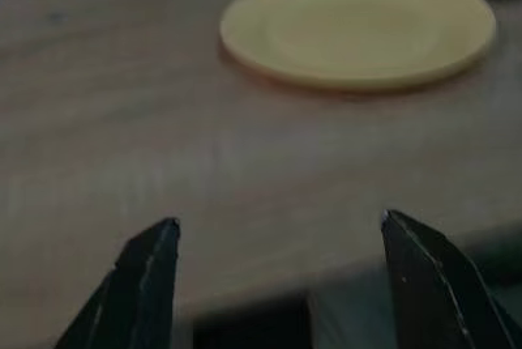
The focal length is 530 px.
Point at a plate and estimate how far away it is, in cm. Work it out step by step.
Position in the image: (445, 26)
Endpoints: (221, 29), (495, 29)
Apparent size = 495 − 221 = 274 px
Real size ≈ 20.9 cm
Distance from the camera = focal length × real size / apparent size = 530 × 20.9 / 274 = 40.4 cm
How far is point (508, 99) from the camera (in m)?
0.348
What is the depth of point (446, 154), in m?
0.313
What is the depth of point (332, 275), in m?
0.259
